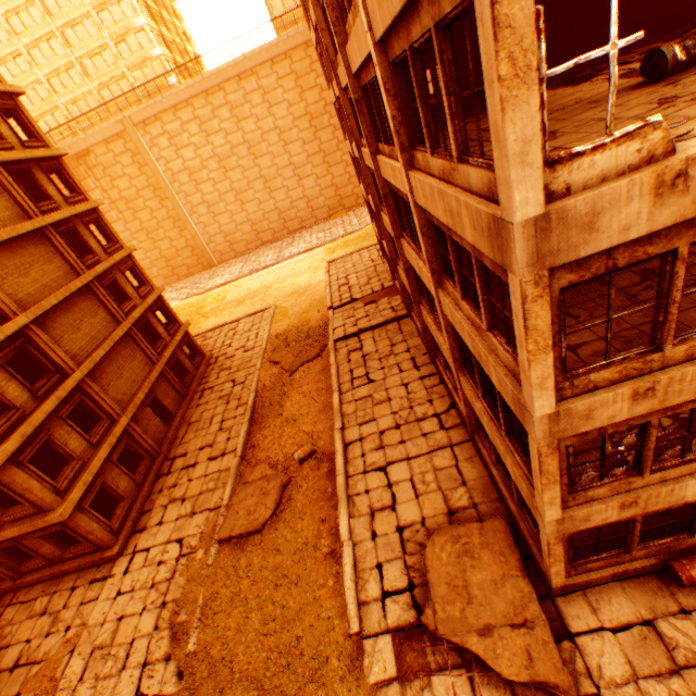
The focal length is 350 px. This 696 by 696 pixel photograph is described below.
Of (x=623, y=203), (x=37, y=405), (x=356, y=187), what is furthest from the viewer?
(x=356, y=187)

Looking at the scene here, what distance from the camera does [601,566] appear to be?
8258 mm

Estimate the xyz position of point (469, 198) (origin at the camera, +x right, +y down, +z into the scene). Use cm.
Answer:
(166, -205, 477)

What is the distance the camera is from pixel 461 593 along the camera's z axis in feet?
29.0

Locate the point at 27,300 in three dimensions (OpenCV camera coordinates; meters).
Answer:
(-14.08, -2.08, 15.30)

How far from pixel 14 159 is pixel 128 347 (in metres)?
10.2

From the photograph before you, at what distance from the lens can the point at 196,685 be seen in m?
10.2

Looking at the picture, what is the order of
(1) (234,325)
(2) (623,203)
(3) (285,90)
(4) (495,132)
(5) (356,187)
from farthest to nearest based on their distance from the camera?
(5) (356,187) > (3) (285,90) > (1) (234,325) > (2) (623,203) > (4) (495,132)

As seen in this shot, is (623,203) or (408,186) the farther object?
(408,186)

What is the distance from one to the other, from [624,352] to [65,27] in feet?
213

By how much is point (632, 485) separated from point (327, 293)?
78.1ft

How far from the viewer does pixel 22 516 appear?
1352 cm

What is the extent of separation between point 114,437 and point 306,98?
40.2 m

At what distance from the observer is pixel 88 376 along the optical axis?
54.7 feet

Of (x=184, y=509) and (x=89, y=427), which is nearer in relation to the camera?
(x=184, y=509)

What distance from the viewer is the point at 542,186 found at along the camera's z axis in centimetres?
346

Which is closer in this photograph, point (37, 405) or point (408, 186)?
point (408, 186)

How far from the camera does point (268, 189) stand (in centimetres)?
4406

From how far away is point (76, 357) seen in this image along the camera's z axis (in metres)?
16.7

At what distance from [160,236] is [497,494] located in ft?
163

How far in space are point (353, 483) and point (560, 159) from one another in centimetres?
1204

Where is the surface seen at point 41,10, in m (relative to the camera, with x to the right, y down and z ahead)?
(-35.52, -39.18, 40.38)

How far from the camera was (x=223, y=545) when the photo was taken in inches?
526
